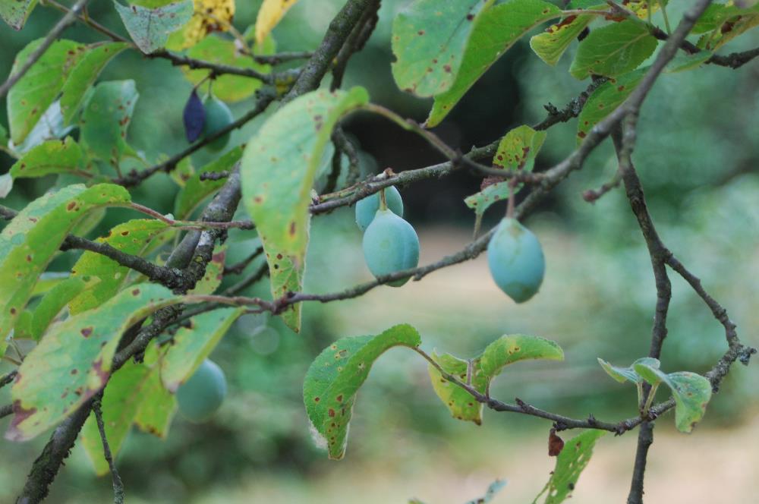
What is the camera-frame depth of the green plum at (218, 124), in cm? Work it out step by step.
Edge pixels: (215, 97), (213, 151)
Actual size parallel to the image plane ~ 2.7 cm
Apparent size = sqrt((215 - 213)**2 + (151 - 97)**2) = 54 px
Focal length ~ 4930 px
Depth = focal length * actual size / apparent size = 4930 * 2.7 / 54 = 246.5 cm
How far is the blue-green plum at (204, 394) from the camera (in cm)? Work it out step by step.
Edge pixels: (223, 371), (182, 415)
Actual size parallel to the image plane ~ 2.8 cm
Apparent size = sqrt((223 - 182)**2 + (415 - 371)**2) = 60 px
Depth = focal length * actual size / apparent size = 4930 * 2.8 / 60 = 230.1 cm
